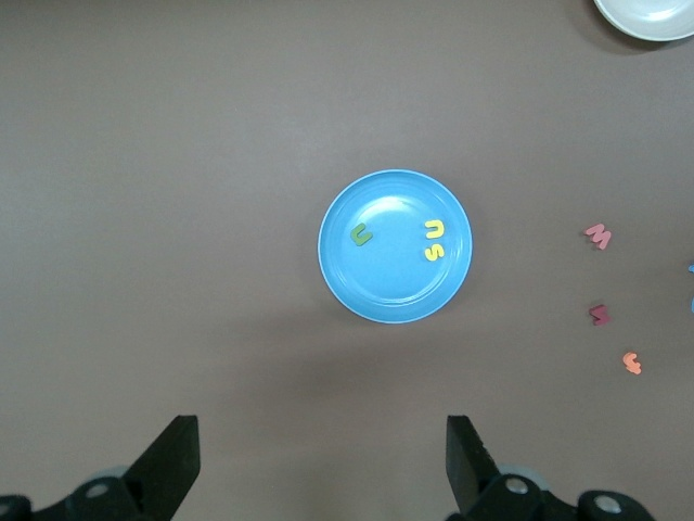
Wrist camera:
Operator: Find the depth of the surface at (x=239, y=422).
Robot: roughly 588 millimeters
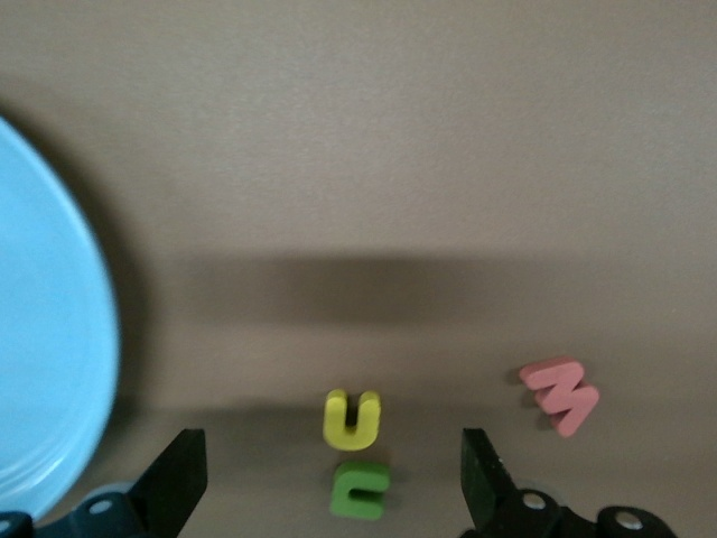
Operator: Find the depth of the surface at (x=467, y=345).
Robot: roughly 188 millimeters
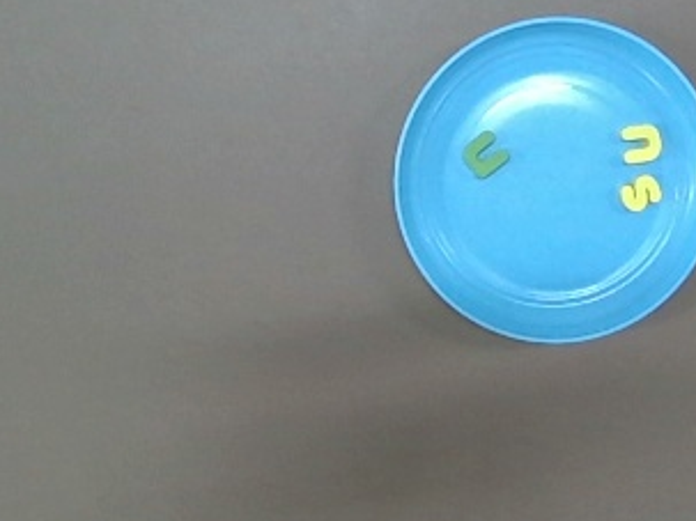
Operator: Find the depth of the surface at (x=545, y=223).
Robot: roughly 546 millimeters
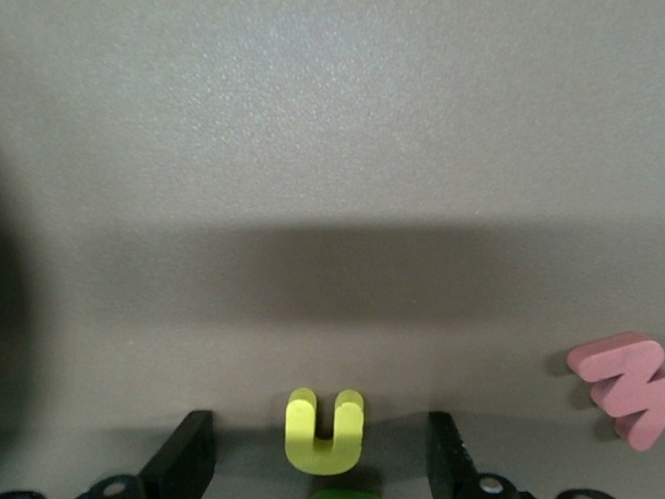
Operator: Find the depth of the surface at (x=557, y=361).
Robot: roughly 142 millimeters
